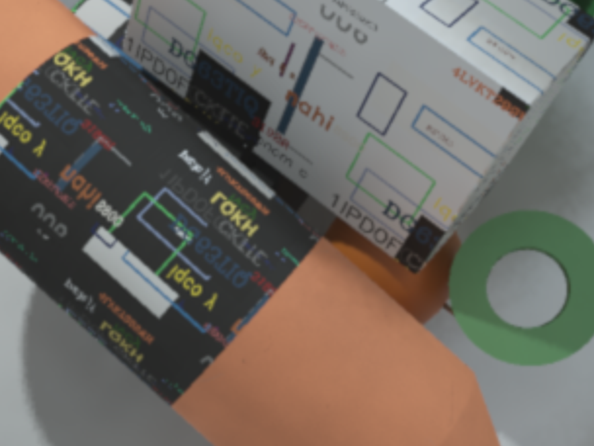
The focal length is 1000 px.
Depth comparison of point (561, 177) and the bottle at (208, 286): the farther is point (561, 177).
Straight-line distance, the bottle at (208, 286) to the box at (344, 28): 10.2 centimeters.
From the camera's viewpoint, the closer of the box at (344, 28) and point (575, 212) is the box at (344, 28).
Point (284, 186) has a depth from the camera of 43.0 centimeters.
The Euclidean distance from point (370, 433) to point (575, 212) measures 19.0 centimeters.
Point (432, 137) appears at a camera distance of 35.6 centimeters.
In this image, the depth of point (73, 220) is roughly 34.6 centimeters.
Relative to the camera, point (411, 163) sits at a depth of 36.7 centimeters.
